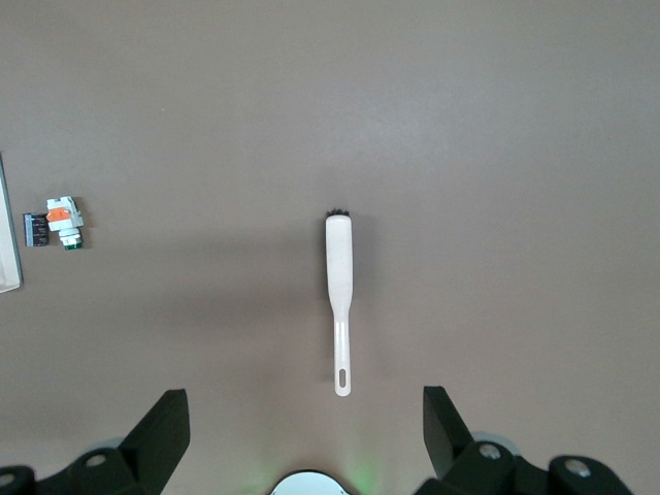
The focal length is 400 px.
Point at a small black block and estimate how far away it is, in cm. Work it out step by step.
Pixel: (35, 230)
Edge pixels: (35, 214), (37, 246)
Apparent span = sqrt((37 - 35)^2 + (246 - 214)^2) = 32 px
Actual span: about 5.3 cm
Distance = focal length * actual span / apparent span = 400 * 5.3 / 32 = 66.2 cm
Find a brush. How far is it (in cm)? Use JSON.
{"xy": [339, 278], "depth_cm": 62.1}
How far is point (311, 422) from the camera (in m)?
0.718
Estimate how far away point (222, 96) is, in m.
0.610
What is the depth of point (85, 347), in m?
0.697
